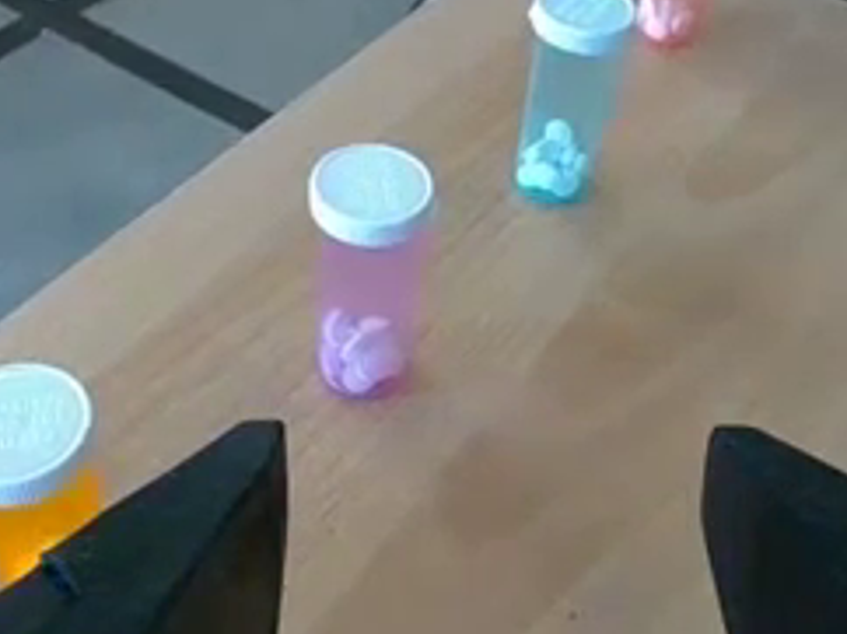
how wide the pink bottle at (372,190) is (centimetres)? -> 2.2 cm
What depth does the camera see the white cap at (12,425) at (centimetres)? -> 19.3 cm
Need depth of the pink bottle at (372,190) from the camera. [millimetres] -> 242 mm
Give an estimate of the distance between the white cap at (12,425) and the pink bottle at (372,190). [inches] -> 3.5 in
